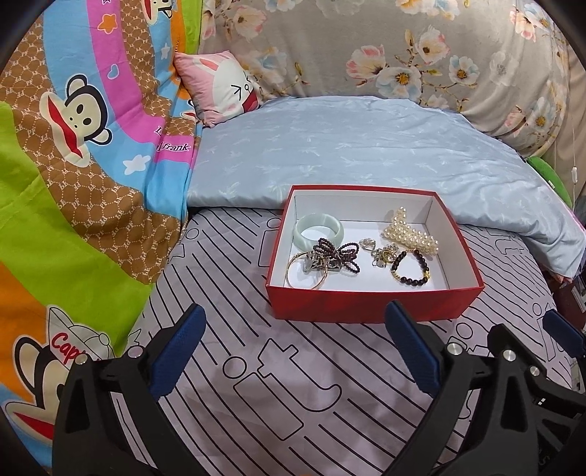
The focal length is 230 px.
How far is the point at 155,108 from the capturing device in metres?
0.48

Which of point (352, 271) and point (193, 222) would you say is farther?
point (193, 222)

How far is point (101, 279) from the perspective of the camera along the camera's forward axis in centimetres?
24.3

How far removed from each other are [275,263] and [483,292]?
0.950 feet

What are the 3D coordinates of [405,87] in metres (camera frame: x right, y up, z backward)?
(0.521, 0.695, -0.774)

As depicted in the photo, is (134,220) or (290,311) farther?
(134,220)

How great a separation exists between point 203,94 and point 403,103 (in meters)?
0.84

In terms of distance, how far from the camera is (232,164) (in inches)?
17.83

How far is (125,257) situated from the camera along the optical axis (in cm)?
31.6

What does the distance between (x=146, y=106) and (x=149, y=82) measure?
8.1cm

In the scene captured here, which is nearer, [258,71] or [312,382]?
[312,382]

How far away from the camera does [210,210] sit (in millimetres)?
403

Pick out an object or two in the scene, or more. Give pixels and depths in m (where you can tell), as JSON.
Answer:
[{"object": "pale blue quilt", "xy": [348, 154], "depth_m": 0.464}, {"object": "dark purple bead strand", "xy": [339, 253]}]

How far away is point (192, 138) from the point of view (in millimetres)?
503

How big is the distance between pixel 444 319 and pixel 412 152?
422 mm

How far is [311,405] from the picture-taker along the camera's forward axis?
16.9cm

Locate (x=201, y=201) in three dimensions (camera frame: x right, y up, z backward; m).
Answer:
(-0.167, 0.067, -0.385)

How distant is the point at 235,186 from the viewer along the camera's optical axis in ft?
1.27
